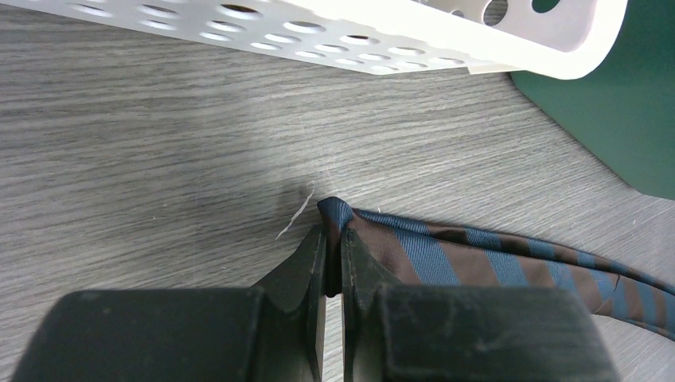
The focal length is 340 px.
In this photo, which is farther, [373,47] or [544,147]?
[544,147]

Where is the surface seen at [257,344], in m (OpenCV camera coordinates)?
(-0.009, 0.018, 0.040)

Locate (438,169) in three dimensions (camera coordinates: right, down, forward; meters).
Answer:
(0.053, -0.011, 0.179)

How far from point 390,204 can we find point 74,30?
0.445 ft

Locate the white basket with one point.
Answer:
(399, 33)

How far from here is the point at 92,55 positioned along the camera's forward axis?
10.5cm

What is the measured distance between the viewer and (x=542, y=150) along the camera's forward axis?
8.50 inches

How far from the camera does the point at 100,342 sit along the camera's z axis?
3.1 centimetres

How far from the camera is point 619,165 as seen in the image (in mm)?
232

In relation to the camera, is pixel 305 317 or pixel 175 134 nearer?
pixel 305 317

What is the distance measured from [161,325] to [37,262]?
0.110 m

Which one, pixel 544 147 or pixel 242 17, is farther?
pixel 544 147

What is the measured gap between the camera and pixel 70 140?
0.349ft

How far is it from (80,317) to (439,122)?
0.167 metres

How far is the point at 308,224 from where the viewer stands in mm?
150

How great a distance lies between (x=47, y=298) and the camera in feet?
0.364

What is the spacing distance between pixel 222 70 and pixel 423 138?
0.098 metres

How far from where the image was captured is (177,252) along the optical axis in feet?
0.416
